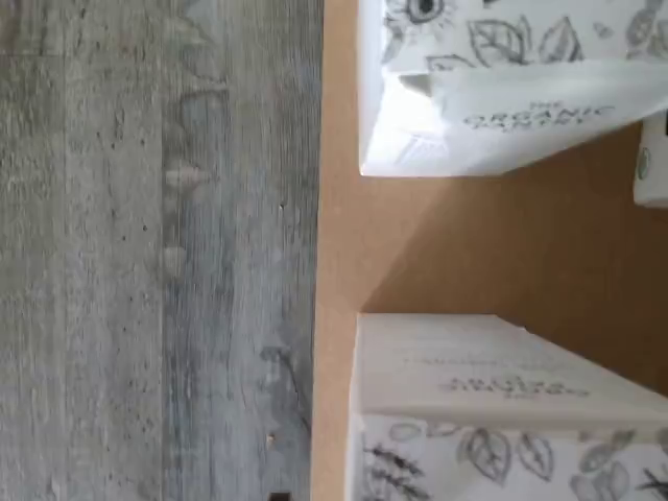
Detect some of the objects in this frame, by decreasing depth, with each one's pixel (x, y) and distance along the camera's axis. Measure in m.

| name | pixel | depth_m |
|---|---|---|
| brown cardboard sheet | [558, 247] | 0.293 |
| white printed box | [443, 408] | 0.117 |
| white printed box | [446, 87] | 0.114 |

